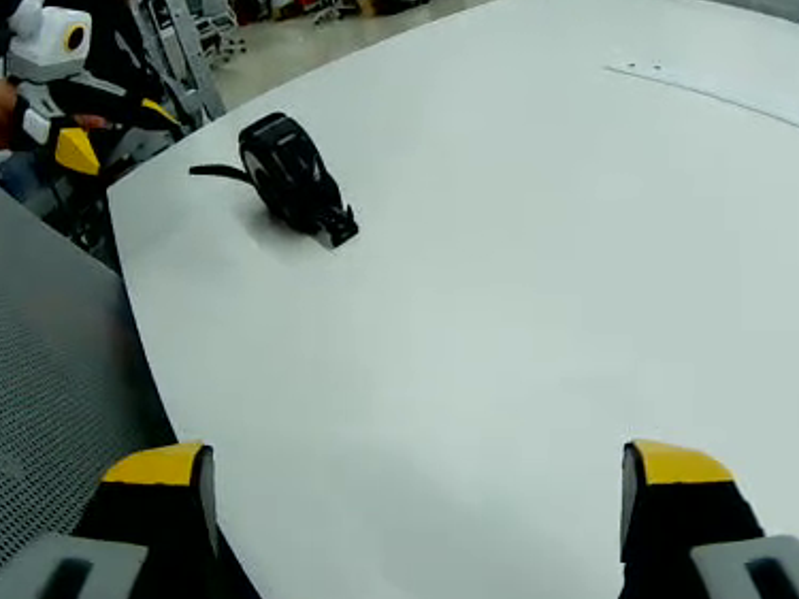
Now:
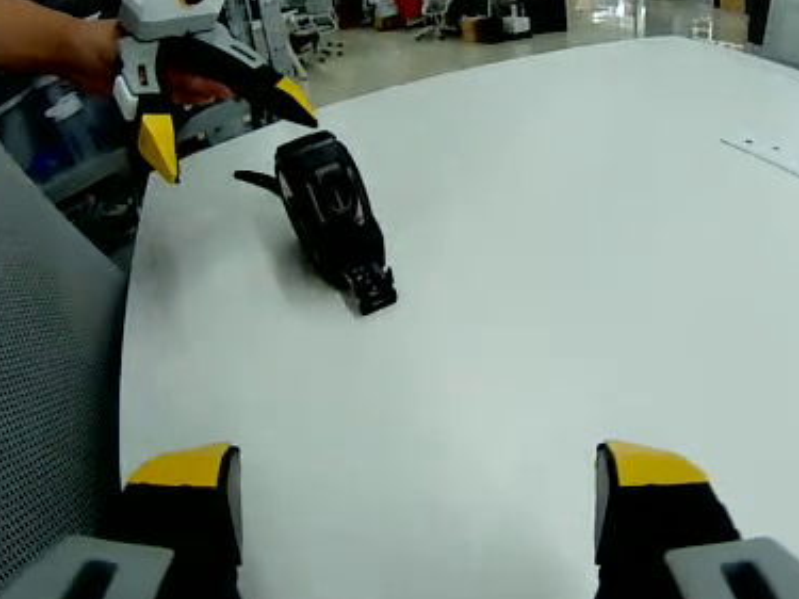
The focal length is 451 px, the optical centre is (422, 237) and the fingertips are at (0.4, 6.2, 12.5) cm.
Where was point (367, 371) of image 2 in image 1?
[341, 317]
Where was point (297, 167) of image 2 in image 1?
[260, 143]
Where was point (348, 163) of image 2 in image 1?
[301, 132]
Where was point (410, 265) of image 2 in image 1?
[364, 212]
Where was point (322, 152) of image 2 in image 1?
[278, 128]
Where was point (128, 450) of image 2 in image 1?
[169, 403]
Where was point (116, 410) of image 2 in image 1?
[149, 379]
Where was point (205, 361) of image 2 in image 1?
[204, 325]
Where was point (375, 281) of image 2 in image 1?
[339, 219]
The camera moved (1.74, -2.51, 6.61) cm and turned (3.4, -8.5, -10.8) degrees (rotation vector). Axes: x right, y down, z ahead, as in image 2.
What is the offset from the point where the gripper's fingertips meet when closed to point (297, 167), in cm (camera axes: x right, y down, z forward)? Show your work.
In image 1: (260, 143)
Lens distortion: too large to triangulate
Estimated depth ≈ 26.5 cm
Right of the camera ≈ -7.6 cm
Down from the camera ≈ -4.3 cm
Offset = (right, down, depth) - fingertips = (-7.6, -4.3, 26.5) - (0.4, 6.2, 12.5) = (-8.0, -10.5, 14.0) cm
Between the fingers? no
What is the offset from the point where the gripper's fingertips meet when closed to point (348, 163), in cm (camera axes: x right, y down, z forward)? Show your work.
In image 1: (301, 132)
Lens distortion: too large to triangulate
Estimated depth ≈ 27.1 cm
Right of the camera ≈ -4.6 cm
Down from the camera ≈ -4.6 cm
Offset = (right, down, depth) - fingertips = (-4.6, -4.6, 27.1) - (0.4, 6.2, 12.5) = (-5.0, -10.8, 14.6) cm
Between the fingers? no
